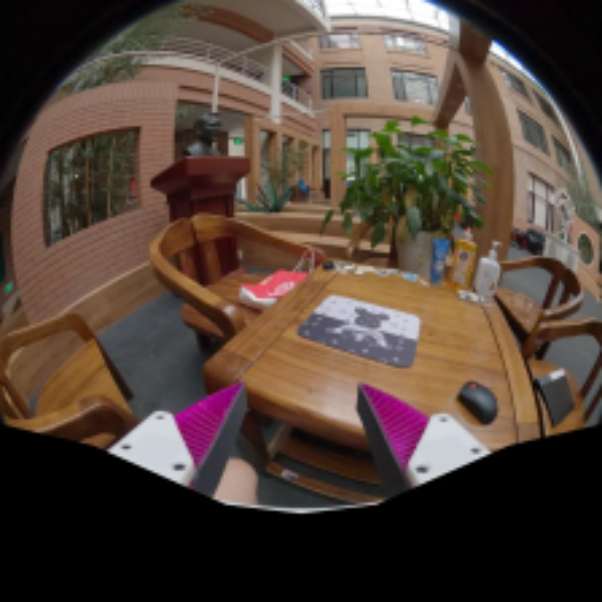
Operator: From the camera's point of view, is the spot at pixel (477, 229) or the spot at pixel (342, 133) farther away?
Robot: the spot at pixel (342, 133)
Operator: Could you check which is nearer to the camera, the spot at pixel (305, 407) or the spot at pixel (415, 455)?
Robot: the spot at pixel (415, 455)
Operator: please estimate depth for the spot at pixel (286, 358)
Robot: 0.43 metres
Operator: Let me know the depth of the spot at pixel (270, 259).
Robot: 2.50 metres
